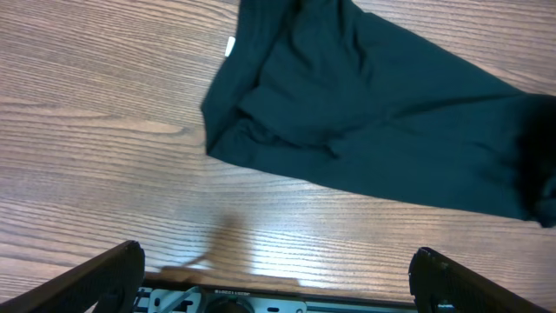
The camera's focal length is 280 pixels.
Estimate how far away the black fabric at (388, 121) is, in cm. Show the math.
Physical size ~ 23.1 cm
Edge pixels: (371, 194), (409, 32)
Size in the image = sqrt((409 - 371)**2 + (194 - 32)**2) = 166 px
Depth = focal length * physical size / size in the image = 280 * 23.1 / 166 = 39.0 cm
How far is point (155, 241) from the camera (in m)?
0.366
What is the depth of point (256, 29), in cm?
35.4
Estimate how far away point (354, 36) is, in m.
0.375
